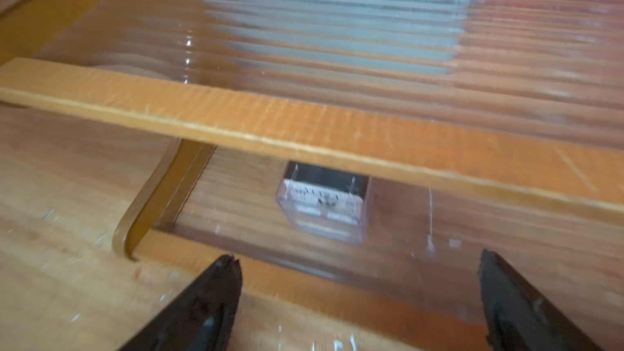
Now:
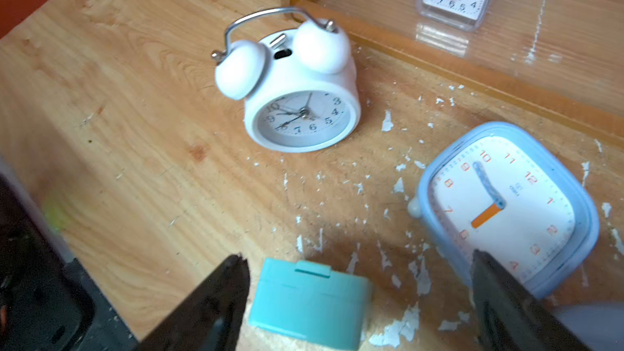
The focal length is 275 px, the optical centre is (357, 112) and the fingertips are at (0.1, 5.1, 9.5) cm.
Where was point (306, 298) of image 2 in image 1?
out of view
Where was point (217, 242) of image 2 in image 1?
out of view
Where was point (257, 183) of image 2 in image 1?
out of view
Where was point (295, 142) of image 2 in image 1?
out of view
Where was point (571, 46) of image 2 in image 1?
[467, 223]
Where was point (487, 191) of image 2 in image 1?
out of view
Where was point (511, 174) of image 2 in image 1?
out of view
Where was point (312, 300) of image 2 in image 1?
out of view
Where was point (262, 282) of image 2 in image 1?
out of view
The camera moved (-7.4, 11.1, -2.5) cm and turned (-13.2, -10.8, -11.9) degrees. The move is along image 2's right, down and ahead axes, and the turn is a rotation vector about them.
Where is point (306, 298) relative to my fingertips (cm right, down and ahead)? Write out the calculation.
In image 1: out of view, so can't triangulate
Depth by eye ≈ 14.3 cm
Right of the camera ≈ -2.7 cm
Down from the camera ≈ 9.0 cm
From the fingertips = (right, down, depth) - fingertips = (-2.7, 9.0, 14.3) - (0.1, 5.1, 9.5) = (-2.8, 3.9, 4.8) cm
If I closed now, would that point be between the fingertips? no
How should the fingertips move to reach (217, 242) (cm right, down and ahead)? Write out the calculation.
In image 1: out of view, so can't triangulate
Depth by eye ≈ 22.0 cm
Right of the camera ≈ -11.3 cm
Down from the camera ≈ 9.7 cm
From the fingertips = (right, down, depth) - fingertips = (-11.3, 9.7, 22.0) - (0.1, 5.1, 9.5) = (-11.4, 4.6, 12.5) cm
If I closed now, would that point be between the fingertips? no
